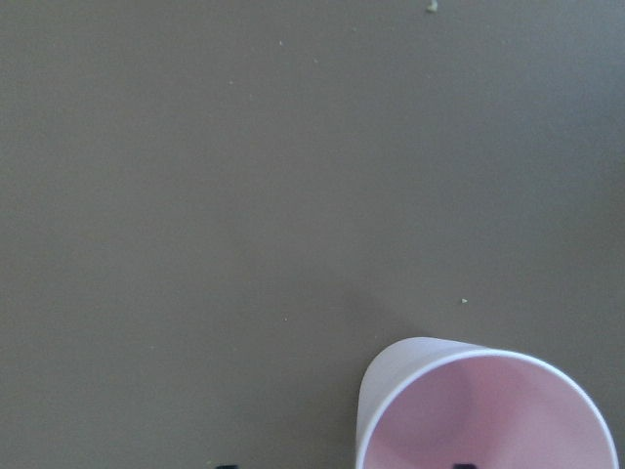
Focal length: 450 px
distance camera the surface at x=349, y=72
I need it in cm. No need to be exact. Around 22 centimeters
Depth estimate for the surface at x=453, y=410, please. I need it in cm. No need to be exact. Around 21 centimeters
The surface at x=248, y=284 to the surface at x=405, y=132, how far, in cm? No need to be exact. Around 11 centimeters
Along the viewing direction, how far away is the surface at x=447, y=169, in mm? Around 220 millimeters
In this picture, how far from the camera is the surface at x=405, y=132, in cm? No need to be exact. Around 22 centimeters
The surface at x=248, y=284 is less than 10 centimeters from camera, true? Nope
